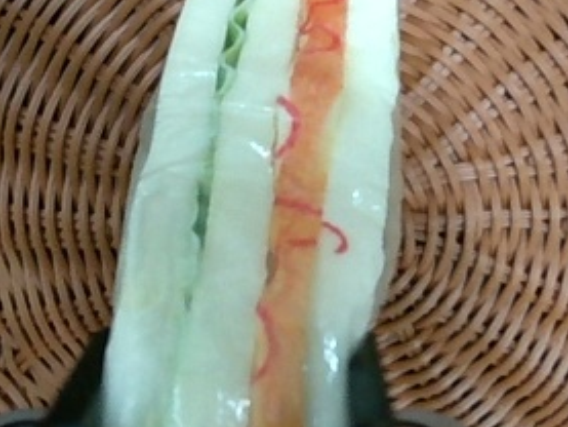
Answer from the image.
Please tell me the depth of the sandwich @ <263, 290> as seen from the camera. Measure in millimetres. roughly 149 millimetres
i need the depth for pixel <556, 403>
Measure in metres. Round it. roughly 0.24 metres
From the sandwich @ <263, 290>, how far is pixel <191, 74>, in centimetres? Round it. roughly 5 centimetres
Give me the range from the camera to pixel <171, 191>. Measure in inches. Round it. roughly 6 inches
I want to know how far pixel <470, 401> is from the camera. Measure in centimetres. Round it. roughly 24 centimetres
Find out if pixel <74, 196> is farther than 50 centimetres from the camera no
